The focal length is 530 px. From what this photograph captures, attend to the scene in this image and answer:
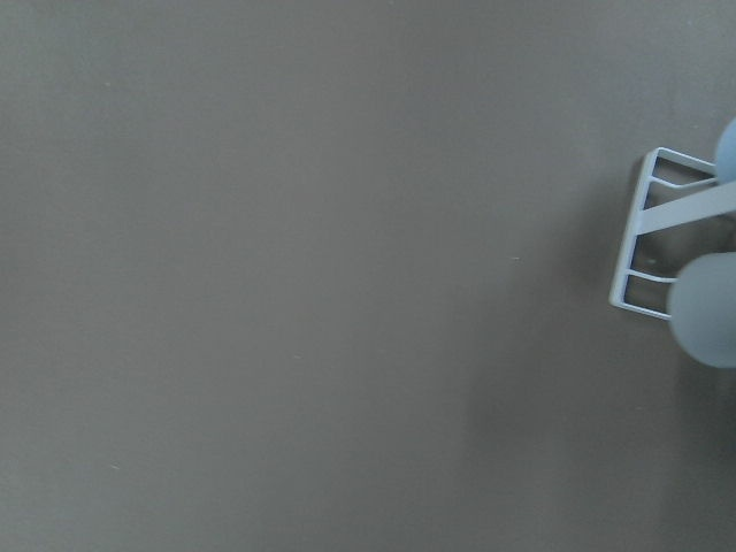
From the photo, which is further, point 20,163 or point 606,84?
point 606,84

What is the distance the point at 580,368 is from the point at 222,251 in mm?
295

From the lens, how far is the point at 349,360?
41.1 centimetres

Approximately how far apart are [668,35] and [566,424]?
1.119 feet

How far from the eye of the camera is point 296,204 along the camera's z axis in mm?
419

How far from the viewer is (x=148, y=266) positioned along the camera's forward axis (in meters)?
0.406

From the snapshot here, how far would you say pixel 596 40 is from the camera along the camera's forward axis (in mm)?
450

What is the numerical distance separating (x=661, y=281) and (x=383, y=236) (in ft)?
0.751

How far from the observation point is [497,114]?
43.8cm

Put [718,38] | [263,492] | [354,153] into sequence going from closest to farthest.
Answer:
[263,492] → [354,153] → [718,38]

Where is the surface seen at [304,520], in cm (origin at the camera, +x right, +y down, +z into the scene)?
(-4.8, 17.9, 39.7)

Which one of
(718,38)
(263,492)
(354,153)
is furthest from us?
(718,38)

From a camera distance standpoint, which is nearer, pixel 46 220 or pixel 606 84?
pixel 46 220

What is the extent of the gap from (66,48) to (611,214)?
454mm

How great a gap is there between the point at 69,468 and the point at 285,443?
0.157 metres

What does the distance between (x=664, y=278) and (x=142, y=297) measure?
0.412 meters

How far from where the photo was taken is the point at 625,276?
0.427m

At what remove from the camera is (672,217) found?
0.385 meters

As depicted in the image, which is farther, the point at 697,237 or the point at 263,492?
the point at 697,237

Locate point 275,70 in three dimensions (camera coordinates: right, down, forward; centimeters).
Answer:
(-7.4, -16.7, 42.8)

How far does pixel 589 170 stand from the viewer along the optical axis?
439 millimetres

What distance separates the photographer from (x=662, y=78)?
0.451 meters

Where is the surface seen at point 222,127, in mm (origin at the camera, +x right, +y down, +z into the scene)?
(-115, -120, 420)
